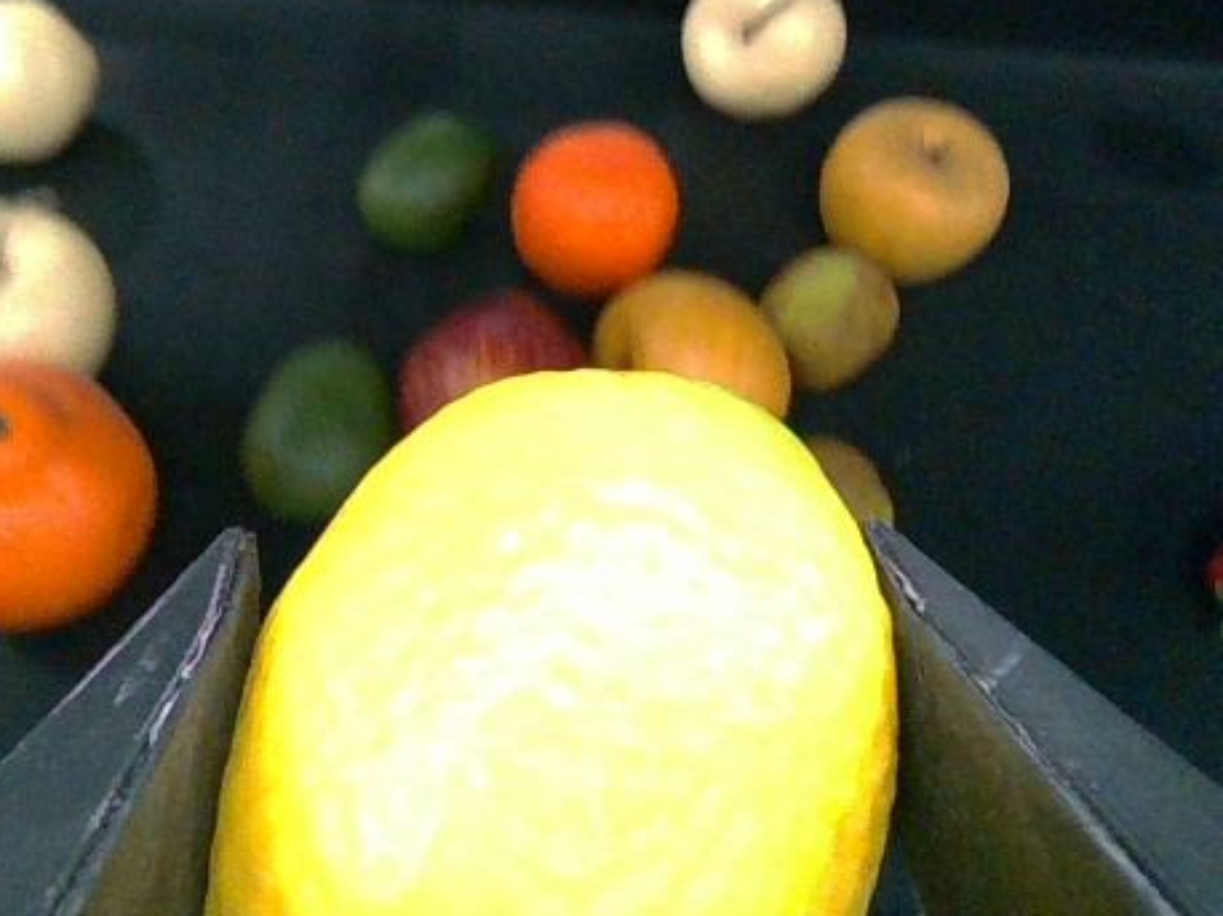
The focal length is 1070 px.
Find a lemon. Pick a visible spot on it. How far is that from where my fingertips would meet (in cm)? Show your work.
Where the fingertips would meet: pixel (537, 569), depth ≈ 10.0 cm
Lemon: pixel (572, 666), depth ≈ 7.9 cm
Forward = object depth − fingertip depth = 7.9 − 10.0 = -2.1 cm
Right of the fingertips ≈ 0.1 cm
Down from the fingertips ≈ 0.2 cm
Straight-line distance = √(forward² + right² + down²) = √((-2.1)² + 0.1² + 0.2²) = 2.1 cm
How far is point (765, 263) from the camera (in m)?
0.567
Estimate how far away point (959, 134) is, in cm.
55.0
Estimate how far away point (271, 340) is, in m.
0.511
